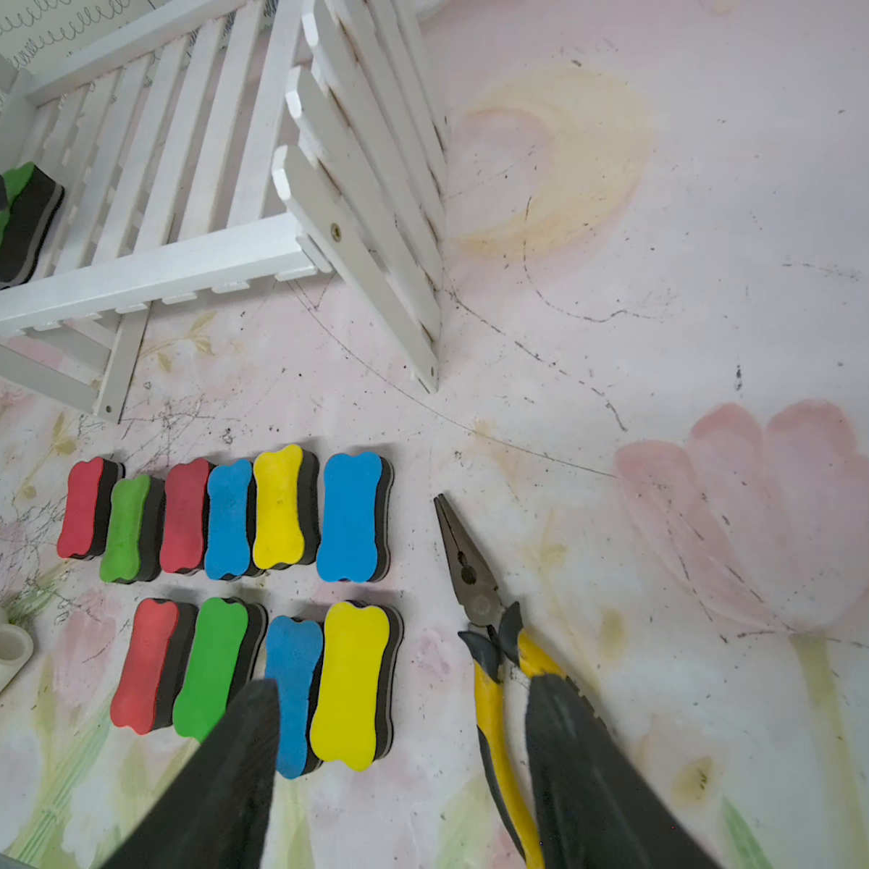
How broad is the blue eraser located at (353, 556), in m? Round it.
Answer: Roughly 0.04 m
